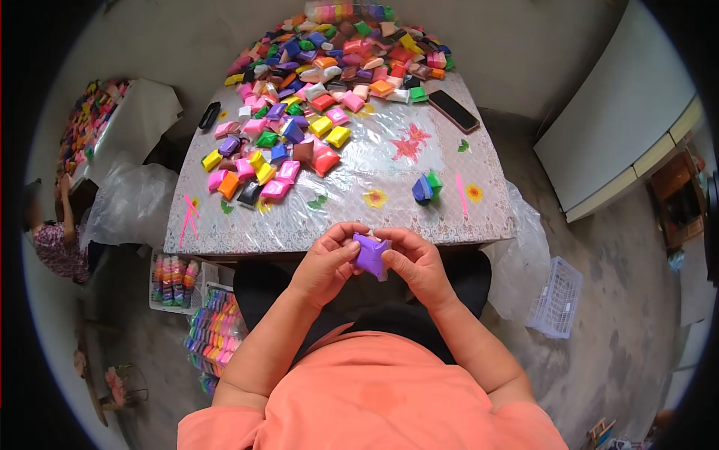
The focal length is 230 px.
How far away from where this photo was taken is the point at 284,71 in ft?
1.769

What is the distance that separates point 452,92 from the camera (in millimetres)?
632

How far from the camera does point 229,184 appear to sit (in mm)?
476

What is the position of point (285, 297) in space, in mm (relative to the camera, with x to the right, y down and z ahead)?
(-121, 95, 294)

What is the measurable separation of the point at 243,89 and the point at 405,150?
0.603 m

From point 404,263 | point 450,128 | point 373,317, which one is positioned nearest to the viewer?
point 404,263

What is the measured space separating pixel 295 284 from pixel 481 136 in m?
0.603

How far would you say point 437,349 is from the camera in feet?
1.102

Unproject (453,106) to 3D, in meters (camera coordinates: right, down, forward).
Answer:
(0.240, -0.362, 0.585)

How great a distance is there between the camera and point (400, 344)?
306 mm

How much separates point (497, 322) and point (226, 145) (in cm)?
140.7

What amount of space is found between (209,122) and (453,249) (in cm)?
87.1

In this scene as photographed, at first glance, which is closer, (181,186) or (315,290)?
(315,290)

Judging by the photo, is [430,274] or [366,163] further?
[366,163]

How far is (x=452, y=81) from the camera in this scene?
25.89 inches

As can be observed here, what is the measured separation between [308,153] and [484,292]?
0.548m

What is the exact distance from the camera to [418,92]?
589 mm

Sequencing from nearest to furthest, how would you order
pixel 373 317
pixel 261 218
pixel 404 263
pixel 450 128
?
pixel 404 263 < pixel 373 317 < pixel 261 218 < pixel 450 128

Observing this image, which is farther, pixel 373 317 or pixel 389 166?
pixel 389 166

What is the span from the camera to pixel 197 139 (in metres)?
0.559

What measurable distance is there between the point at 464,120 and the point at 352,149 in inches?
13.36

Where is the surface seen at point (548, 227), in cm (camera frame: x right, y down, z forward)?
(127.1, -1.2, 131.4)

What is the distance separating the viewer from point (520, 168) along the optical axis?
1528 mm
